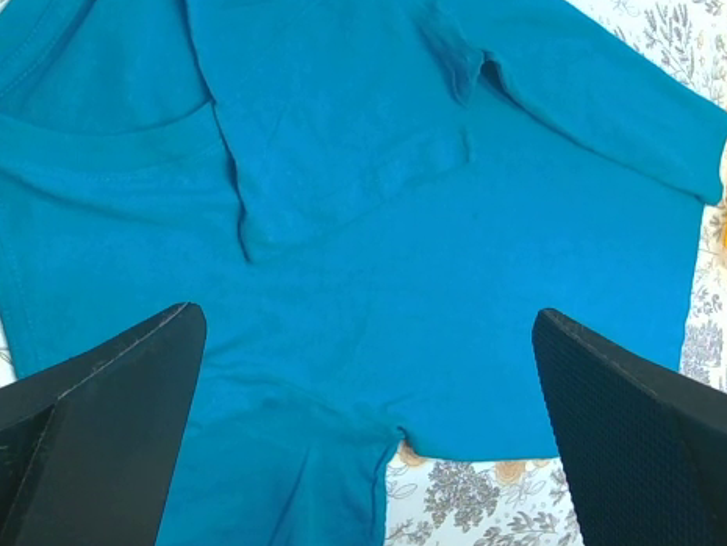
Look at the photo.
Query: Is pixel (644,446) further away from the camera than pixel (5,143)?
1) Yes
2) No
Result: 2
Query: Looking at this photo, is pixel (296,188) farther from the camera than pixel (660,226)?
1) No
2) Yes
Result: 1
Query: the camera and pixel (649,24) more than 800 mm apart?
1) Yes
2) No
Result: 2
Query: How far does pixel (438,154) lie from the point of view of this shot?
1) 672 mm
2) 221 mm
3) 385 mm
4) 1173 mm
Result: 3
